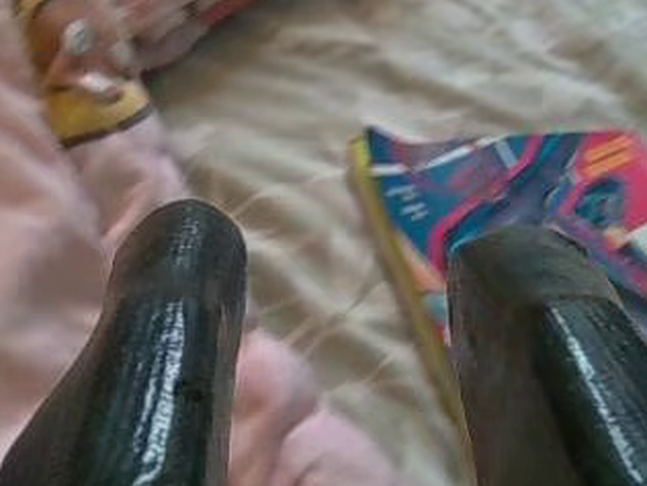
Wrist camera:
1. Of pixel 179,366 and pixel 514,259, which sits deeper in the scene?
Pixel 514,259 is the farther one.
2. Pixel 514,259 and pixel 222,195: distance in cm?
Close to 23.2 cm.
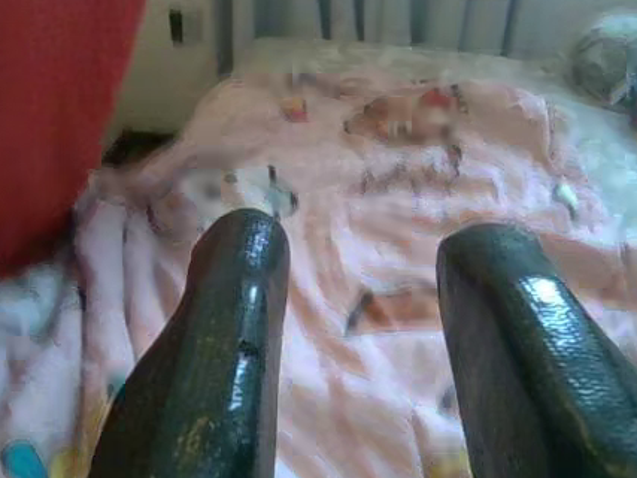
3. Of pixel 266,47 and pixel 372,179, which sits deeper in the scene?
Pixel 266,47 is the farther one.
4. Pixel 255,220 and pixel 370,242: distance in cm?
Close to 57.3 cm.
